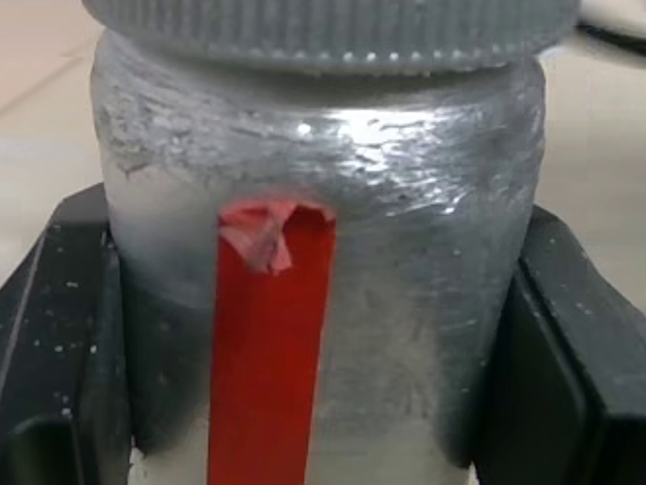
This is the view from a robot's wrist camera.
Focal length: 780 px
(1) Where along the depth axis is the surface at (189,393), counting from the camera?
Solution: 7.4 cm.
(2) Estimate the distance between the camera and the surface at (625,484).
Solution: 6.8 cm.
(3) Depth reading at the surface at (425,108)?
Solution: 6.2 cm.
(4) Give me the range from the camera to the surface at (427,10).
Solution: 5.7 cm.
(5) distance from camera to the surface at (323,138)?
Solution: 6.0 cm.
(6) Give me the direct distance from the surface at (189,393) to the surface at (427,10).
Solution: 4.1 cm.
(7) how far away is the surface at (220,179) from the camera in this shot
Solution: 6.2 cm.
